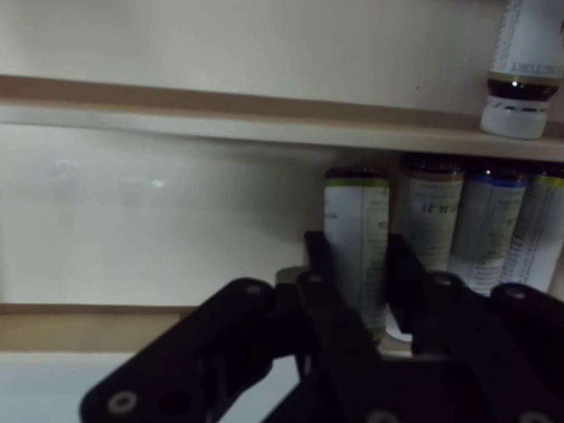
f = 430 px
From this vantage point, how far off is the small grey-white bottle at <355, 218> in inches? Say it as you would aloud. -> six inches
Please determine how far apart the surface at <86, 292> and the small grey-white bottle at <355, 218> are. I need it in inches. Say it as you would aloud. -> five inches
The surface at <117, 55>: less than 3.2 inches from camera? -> no
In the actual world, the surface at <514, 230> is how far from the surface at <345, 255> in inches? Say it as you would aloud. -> three inches
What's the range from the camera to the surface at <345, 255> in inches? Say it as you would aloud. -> six inches
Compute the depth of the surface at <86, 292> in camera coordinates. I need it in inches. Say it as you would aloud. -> seven inches
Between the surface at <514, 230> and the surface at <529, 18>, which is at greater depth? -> the surface at <514, 230>
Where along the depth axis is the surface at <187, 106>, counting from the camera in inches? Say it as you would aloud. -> six inches
